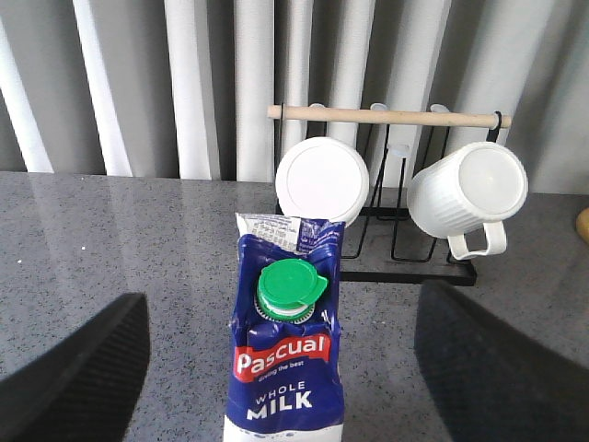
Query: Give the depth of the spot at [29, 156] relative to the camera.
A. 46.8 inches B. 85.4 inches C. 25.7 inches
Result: C
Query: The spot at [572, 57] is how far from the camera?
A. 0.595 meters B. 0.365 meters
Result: A
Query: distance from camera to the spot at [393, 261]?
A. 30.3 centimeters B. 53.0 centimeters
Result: B
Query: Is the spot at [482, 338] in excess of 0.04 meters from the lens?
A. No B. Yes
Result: B
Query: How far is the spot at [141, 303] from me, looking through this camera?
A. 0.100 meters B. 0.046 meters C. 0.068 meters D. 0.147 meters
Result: A
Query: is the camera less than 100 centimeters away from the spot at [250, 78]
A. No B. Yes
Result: B
